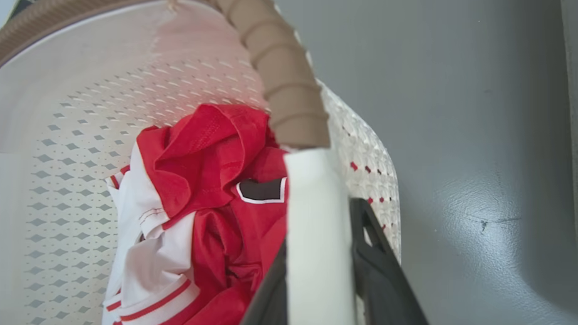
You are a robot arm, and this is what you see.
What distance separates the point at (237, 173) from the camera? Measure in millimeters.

I'd say 205 millimeters.

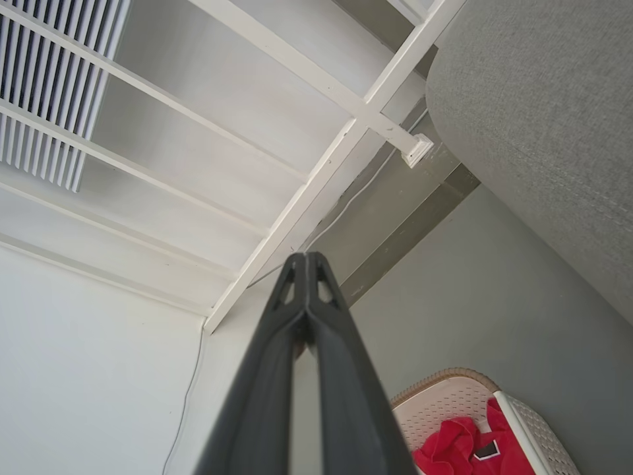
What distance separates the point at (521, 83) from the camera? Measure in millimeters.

I'd say 246 millimeters.

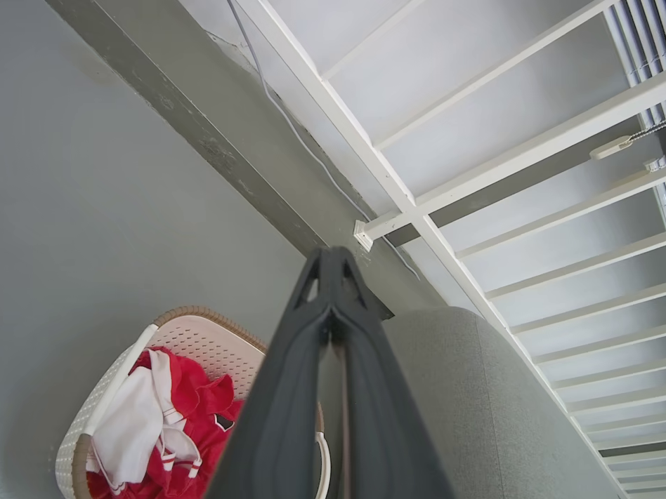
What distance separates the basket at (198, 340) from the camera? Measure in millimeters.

I'd say 455 millimeters.

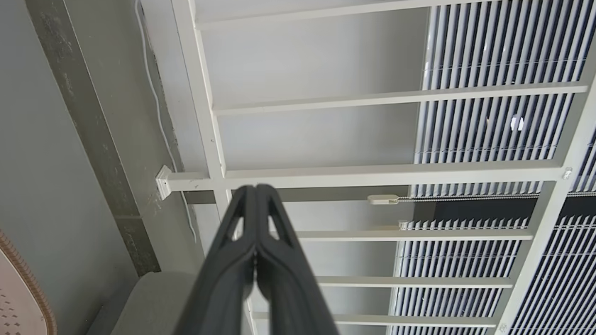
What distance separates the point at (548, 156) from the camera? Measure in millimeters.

I'd say 941 millimeters.

